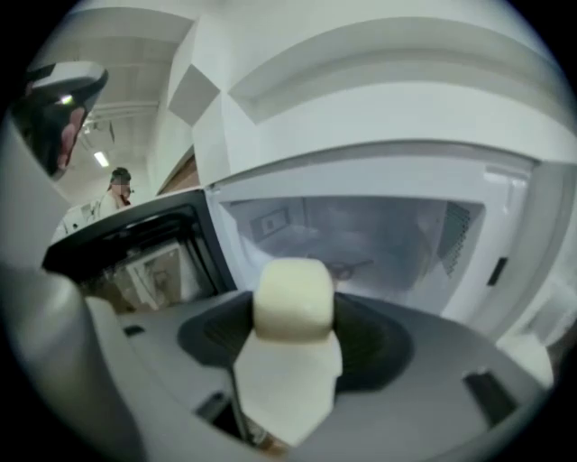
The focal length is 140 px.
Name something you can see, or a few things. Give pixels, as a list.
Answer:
- dark-framed door (136, 254)
- person (118, 185)

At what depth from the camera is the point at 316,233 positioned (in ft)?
1.41

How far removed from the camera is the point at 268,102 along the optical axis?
52.8cm

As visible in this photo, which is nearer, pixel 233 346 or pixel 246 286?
pixel 233 346

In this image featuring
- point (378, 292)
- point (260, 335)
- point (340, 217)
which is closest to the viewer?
point (260, 335)

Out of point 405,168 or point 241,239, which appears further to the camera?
point 241,239

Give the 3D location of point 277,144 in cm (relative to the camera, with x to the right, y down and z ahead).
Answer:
(-6.1, -40.2, 59.1)

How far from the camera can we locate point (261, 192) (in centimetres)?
13.7

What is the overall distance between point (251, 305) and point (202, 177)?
0.90m

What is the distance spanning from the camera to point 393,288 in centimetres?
20.9

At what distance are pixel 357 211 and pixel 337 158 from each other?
0.30m

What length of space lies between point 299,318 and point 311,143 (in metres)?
0.59

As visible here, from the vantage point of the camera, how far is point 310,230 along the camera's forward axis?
43.9 cm

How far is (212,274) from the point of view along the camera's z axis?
8.64 inches

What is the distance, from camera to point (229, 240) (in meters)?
0.22

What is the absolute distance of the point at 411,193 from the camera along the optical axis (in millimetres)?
64

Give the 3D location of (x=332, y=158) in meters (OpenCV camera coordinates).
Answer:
(0.029, -0.048, 0.085)

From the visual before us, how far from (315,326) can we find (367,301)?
0.119 feet
